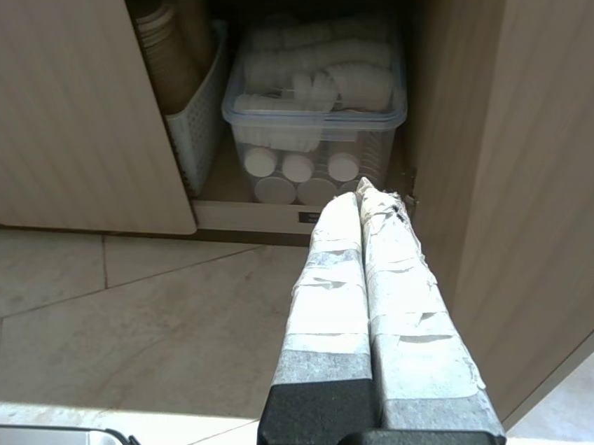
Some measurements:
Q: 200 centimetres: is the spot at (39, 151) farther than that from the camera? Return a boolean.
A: false
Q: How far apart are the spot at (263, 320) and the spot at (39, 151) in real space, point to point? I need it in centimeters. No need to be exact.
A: 47 centimetres
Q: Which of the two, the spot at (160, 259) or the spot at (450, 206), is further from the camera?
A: the spot at (160, 259)
